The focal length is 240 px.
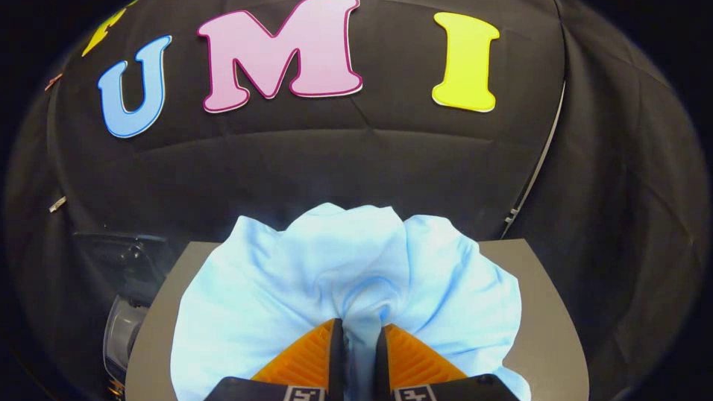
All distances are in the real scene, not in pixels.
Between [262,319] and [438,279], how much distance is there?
0.403ft

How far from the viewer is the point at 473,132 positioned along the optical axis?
1.680 ft

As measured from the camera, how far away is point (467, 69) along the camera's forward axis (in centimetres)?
42.0

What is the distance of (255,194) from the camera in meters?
0.58

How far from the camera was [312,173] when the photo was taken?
562mm

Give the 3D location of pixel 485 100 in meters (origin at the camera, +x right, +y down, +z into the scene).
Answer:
(0.292, -0.274, 0.461)

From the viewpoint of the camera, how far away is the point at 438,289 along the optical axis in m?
0.15

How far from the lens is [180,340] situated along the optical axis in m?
0.11

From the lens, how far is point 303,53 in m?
0.40

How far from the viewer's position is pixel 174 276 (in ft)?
0.60

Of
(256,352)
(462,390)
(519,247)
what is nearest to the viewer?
(462,390)

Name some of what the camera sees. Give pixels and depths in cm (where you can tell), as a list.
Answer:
- thin pale pole [553, 130]: 49.0 cm
- pale blue garment [295, 282]: 15.5 cm
- dark raised lid [123, 247]
- washing machine [123, 319]
- grey table [542, 319]: 13.1 cm

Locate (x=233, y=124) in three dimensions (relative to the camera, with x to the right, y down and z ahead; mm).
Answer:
(-274, -204, 477)

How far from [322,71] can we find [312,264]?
0.44m

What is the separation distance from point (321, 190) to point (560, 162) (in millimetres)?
664

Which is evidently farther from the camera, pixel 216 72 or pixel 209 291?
pixel 216 72

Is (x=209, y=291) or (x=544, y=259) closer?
(x=209, y=291)

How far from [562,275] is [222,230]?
103.5 cm
